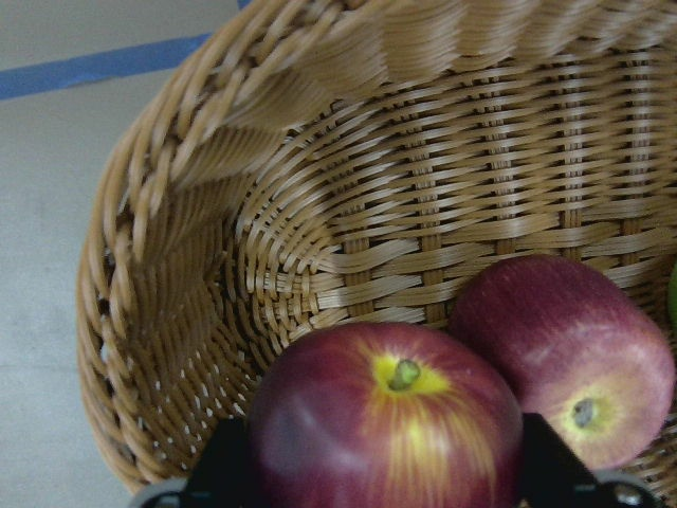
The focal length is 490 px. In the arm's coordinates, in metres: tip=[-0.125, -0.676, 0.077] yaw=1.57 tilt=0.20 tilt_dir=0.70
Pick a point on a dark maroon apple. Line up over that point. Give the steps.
Dark maroon apple: pixel (386, 434)
Where the gripper would land: (346, 341)
Offset right in the picture ≈ -0.006 m (measured in the arm's xy plane; from this camera angle, the point appears right of the landing spot)
Offset up in the picture ≈ 0.027 m (measured in the arm's xy plane; from this camera angle, the point appears below the landing spot)
Picture right, in the arm's axes = (cos(yaw), sin(yaw)) = (cos(1.57), sin(1.57)) = (0.001, 1.000)
Picture up, in the arm's axes = (-sin(yaw), cos(yaw)) = (-1.000, 0.001)
Move = offset right * picture right + offset up * picture up = -0.006 * (0.001, 1.000) + 0.027 * (-1.000, 0.001) = (-0.027, -0.006) m
New position = tip + move = (-0.125, -0.676) + (-0.027, -0.006) = (-0.152, -0.682) m
Length of the move = sqrt((-0.027)^2 + (-0.006)^2) = 0.028 m
Lined up before moving (within 0.02 m)? 0.028 >= 0.02, so no
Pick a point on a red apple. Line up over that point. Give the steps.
Red apple: pixel (571, 355)
Where the gripper would land: (346, 341)
Offset right in the picture ≈ 0.067 m
Offset up in the picture ≈ 0.020 m (measured in the arm's xy plane; from this camera angle, the point appears below the landing spot)
Picture right, in the arm's axes = (cos(yaw), sin(yaw)) = (cos(1.57), sin(1.57)) = (0.001, 1.000)
Picture up, in the arm's axes = (-sin(yaw), cos(yaw)) = (-1.000, 0.001)
Move = offset right * picture right + offset up * picture up = 0.067 * (0.001, 1.000) + 0.020 * (-1.000, 0.001) = (-0.020, 0.067) m
New position = tip + move = (-0.125, -0.676) + (-0.020, 0.067) = (-0.145, -0.609) m
Length of the move = sqrt((-0.020)^2 + 0.067^2) = 0.070 m
Lined up before moving (within 0.02 m)? 0.070 >= 0.02, so no
